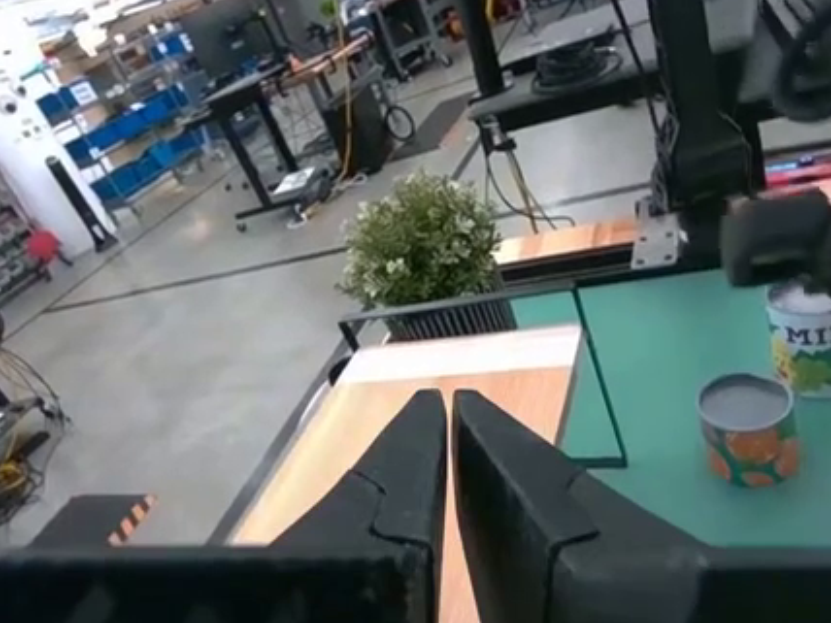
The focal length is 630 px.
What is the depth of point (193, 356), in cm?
321.1
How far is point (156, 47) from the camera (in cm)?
519.3
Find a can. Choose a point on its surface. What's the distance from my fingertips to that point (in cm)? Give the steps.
Where the fingertips would meet: pixel (448, 416), depth ≈ 11.0 cm
Can: pixel (744, 398), depth ≈ 46.0 cm
Ahead = object depth - fingertip depth = 46.0 - 11.0 = 35.0 cm
Right of the fingertips ≈ 25.1 cm
Down from the fingertips ≈ 4.9 cm
Distance = √(ahead² + right² + down²) = √(35.0² + 25.1² + 4.9²) = 43.3 cm
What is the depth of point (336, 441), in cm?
45.1
